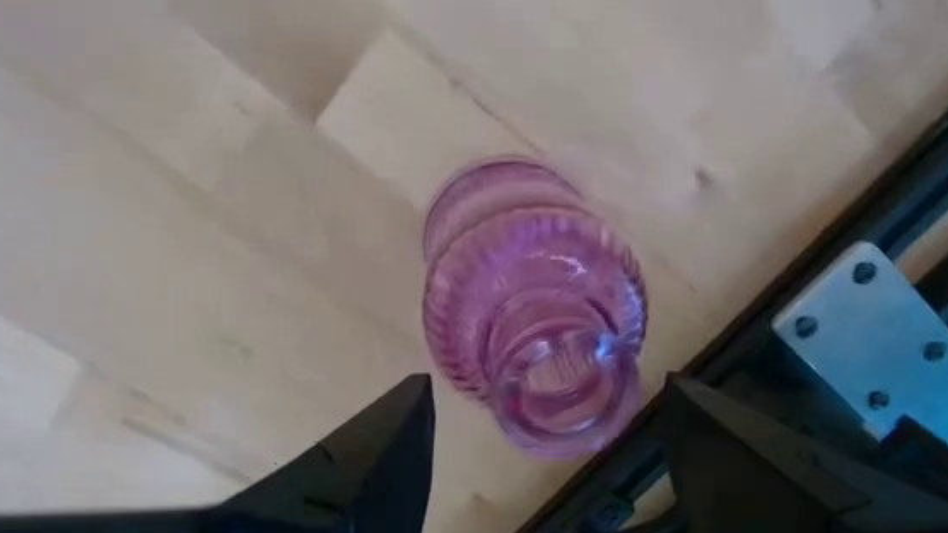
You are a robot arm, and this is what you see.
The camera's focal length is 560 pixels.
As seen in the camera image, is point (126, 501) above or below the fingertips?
Below.
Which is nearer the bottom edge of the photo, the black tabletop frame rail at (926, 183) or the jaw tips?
The jaw tips.
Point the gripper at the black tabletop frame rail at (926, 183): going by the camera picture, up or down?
Up.
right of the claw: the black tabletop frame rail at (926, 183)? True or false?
True.
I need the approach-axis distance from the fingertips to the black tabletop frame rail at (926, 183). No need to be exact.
Approximately 12 centimetres.
